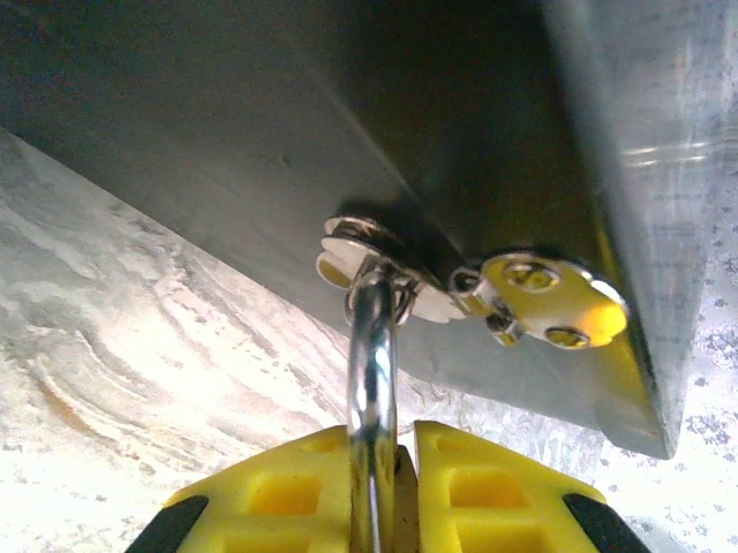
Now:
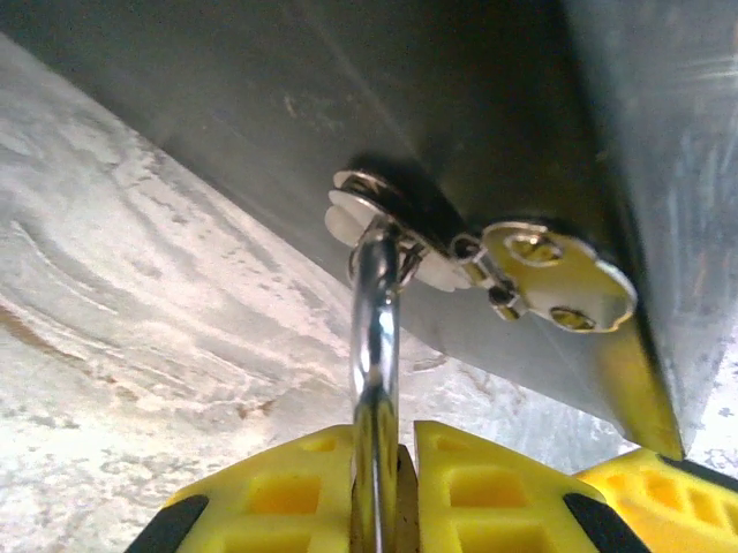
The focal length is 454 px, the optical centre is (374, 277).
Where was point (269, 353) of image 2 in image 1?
[265, 427]
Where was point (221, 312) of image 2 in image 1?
[229, 394]
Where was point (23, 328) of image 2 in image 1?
[73, 416]
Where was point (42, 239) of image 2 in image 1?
[96, 342]
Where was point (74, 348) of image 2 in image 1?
[110, 431]
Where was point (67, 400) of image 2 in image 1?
[99, 476]
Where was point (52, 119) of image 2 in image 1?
[114, 250]
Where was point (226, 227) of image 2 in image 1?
[237, 323]
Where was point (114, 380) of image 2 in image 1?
[138, 457]
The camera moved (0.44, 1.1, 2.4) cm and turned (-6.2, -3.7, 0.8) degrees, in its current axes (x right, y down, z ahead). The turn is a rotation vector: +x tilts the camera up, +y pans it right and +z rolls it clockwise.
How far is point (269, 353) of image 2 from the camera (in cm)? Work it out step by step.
Same point in image 1: (265, 427)
Lens distortion: small
With the camera's turn undone = (265, 427) rotated by (6.2, 3.7, -0.8) degrees = (300, 374)
Parallax in x = 300 - 269 = 31 px
Pixels from centre = 300 - 374 = -74 px
Depth = (focal length · move right - pixels from centre · move ahead) / parallax = (454 · 0.44 - (-74) · 2.4) / 31 = (199.76 - (-177.6)) / 31 = 377.36 / 31 = 12.2 cm
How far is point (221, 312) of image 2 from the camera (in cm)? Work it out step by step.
Same point in image 1: (229, 394)
Lens distortion: small
With the camera's turn undone = (229, 394) rotated by (6.2, 3.7, -0.8) degrees = (265, 343)
Parallax in x = 265 - 221 = 44 px
Pixels from centre = 265 - 374 = -109 px
Depth = (focal length · move right - pixels from centre · move ahead) / parallax = (454 · 0.44 - (-109) · 2.4) / 44 = (199.76 - (-261.6)) / 44 = 461.36 / 44 = 10.5 cm
